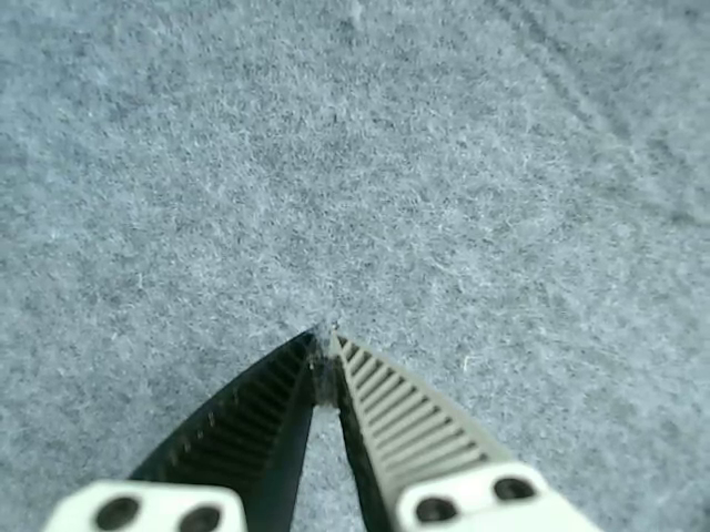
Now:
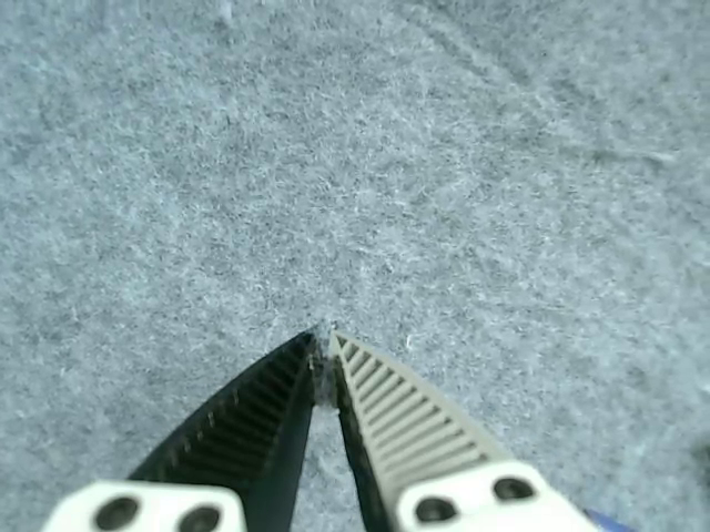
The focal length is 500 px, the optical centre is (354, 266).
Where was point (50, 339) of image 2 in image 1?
[109, 301]
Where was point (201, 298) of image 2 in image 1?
[271, 286]
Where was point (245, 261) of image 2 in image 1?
[322, 257]
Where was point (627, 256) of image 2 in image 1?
[684, 316]
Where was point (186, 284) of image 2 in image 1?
[259, 270]
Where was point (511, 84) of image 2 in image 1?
[611, 135]
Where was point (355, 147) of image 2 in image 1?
[451, 167]
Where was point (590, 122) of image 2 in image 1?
[676, 184]
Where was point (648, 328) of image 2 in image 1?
[689, 387]
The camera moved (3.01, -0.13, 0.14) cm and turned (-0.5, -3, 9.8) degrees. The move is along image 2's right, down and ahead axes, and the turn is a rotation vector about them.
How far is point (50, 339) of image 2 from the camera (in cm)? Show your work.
Same point in image 1: (109, 301)
Lens distortion: small
Corrected for the turn = (109, 301) rotated by (0.5, 3, -9.8) degrees = (150, 334)
Parallax in x = 150 - 50 = 100 px
Pixels from centre = 150 - 354 = -204 px
Depth = (focal length × move right - pixels from centre × move ahead) / parallax = (500 × 3.01 - (-204) × 0.14) / 100 = (1505 - (-28.56)) / 100 = 1533.56 / 100 = 15.3 cm
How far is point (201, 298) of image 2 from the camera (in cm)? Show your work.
Same point in image 1: (271, 286)
Lens distortion: small
Corrected for the turn = (271, 286) rotated by (0.5, 3, -9.8) degrees = (302, 293)
Parallax in x = 302 - 201 = 101 px
Pixels from centre = 302 - 354 = -52 px
Depth = (focal length × move right - pixels from centre × move ahead) / parallax = (500 × 3.01 - (-52) × 0.14) / 101 = (1505 - (-7.28)) / 101 = 1512.28 / 101 = 15.0 cm
